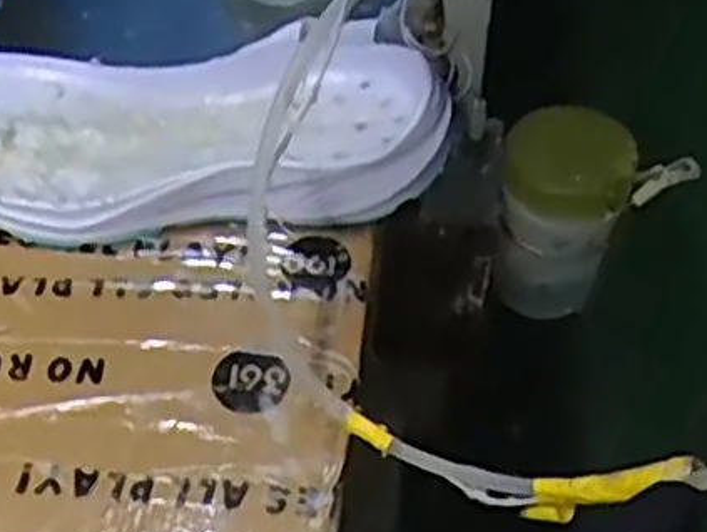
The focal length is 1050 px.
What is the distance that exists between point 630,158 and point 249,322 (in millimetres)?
259

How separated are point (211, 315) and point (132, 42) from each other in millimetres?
201

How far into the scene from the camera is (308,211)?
49.4 cm

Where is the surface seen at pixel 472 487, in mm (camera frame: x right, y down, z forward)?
(47, 87, 413)

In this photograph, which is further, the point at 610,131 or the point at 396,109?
the point at 610,131

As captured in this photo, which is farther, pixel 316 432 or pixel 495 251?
pixel 495 251

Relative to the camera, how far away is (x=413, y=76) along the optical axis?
0.504 m

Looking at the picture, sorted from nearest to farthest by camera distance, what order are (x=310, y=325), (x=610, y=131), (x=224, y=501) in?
(x=224, y=501)
(x=310, y=325)
(x=610, y=131)

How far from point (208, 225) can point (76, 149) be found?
82 mm

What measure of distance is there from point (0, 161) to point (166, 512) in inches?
7.93

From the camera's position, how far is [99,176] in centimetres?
51.4

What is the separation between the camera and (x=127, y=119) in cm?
53.5

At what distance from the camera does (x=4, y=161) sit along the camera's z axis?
0.518 metres

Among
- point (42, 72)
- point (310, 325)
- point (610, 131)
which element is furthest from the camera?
point (610, 131)

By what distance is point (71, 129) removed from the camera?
0.532m

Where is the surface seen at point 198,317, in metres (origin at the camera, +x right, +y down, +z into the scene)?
(-0.072, 0.024, 0.487)

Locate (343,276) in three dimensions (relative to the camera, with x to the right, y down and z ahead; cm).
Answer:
(-0.5, 0.5, 50.0)

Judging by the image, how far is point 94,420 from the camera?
1.492 ft

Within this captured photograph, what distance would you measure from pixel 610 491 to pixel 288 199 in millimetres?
204

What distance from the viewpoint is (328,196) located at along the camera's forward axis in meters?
0.489

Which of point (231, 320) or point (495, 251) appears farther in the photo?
point (495, 251)

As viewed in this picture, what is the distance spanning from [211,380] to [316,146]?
0.125m

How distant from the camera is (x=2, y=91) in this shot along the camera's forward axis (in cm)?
54.2
